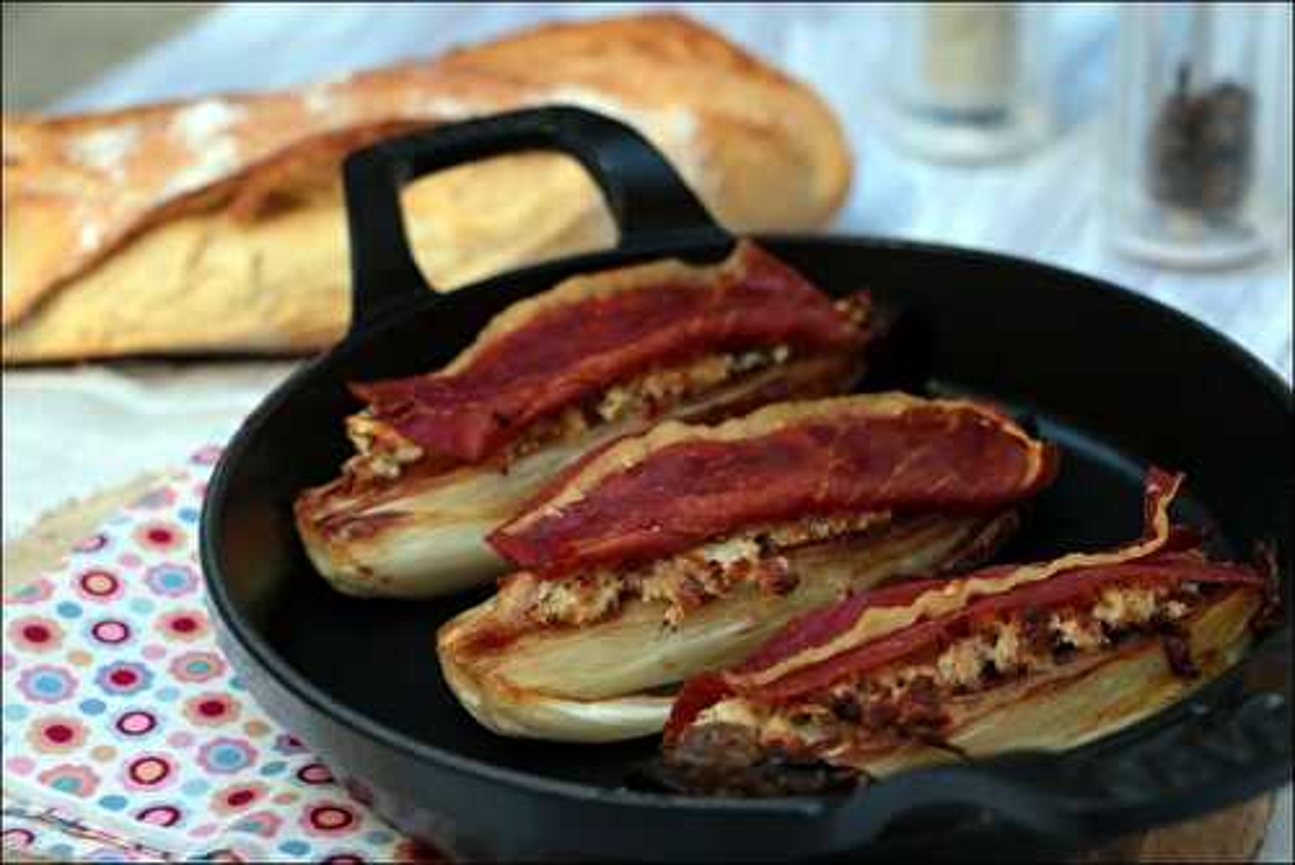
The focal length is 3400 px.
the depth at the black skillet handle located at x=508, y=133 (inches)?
~34.9 inches.
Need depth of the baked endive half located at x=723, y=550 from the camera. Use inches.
~30.0 inches.
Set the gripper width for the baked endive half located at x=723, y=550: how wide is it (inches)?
~2.0 inches.
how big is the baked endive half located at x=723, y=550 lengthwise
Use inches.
~5.5 inches.
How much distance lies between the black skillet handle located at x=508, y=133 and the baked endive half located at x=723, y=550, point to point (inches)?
~6.7 inches.
